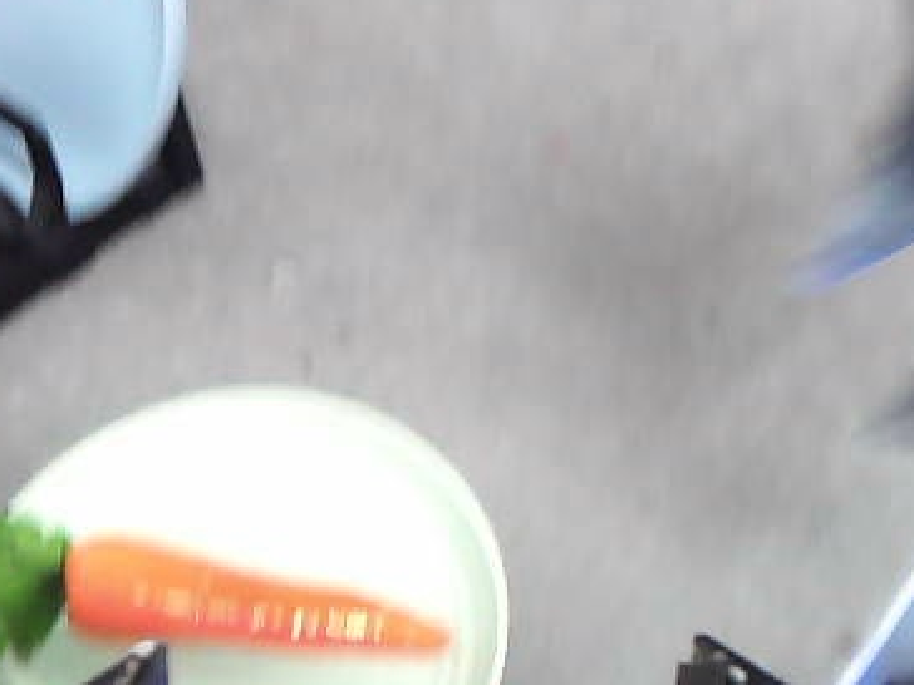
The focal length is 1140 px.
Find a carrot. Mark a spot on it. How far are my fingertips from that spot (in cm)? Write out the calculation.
Where the fingertips would meet: at (427, 678), depth ≈ 13.3 cm
Carrot: at (134, 590), depth ≈ 42.5 cm
Ahead = object depth − fingertip depth = 42.5 − 13.3 = 29.2 cm
Right of the fingertips ≈ -10.9 cm
Down from the fingertips ≈ 2.6 cm
Distance = √(ahead² + right² + down²) = √(29.2² + (-10.9)² + 2.6²) = 31.3 cm
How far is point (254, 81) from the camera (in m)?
0.61
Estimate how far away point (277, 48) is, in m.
0.63
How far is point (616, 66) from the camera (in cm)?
60.5
